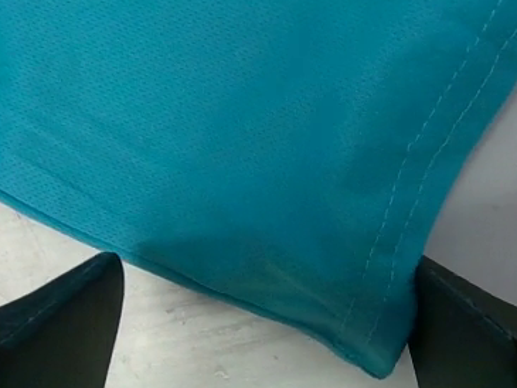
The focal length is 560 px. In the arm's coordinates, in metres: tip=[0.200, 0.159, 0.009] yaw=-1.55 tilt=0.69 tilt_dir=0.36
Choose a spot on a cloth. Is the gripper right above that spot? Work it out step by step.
Cloth: at (231, 67)
Going straight down, the gripper lands at: (251, 259)
Error right in the image ≈ -0.007 m
Error up in the image ≈ 0.050 m
Image right, in the arm's axes = (cos(yaw), sin(yaw)) = (cos(-1.55), sin(-1.55)) = (0.021, -1.000)
Image up, in the arm's axes = (-sin(yaw), cos(yaw)) = (1.000, 0.021)
Move = error right · image right + error up · image up = -0.007 · (0.021, -1.000) + 0.050 · (1.000, 0.021) = (0.050, 0.008) m
New position = tip + move = (0.200, 0.159) + (0.050, 0.008) = (0.250, 0.167) m
Distance to move = √(0.050² + 0.008²) = 0.051 m
Lined up (within 0.02 m)? 0.051 ≥ 0.02, so no
